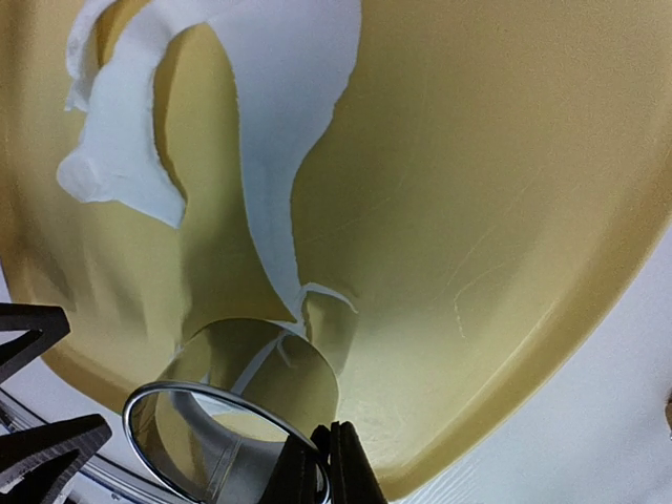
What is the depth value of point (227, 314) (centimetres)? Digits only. 11.9
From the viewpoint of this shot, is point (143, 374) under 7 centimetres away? No
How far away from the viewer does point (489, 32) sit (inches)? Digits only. 2.5
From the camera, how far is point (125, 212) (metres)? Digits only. 0.106
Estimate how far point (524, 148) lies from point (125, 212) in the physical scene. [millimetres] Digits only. 118
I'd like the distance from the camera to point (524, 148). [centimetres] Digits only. 7.5
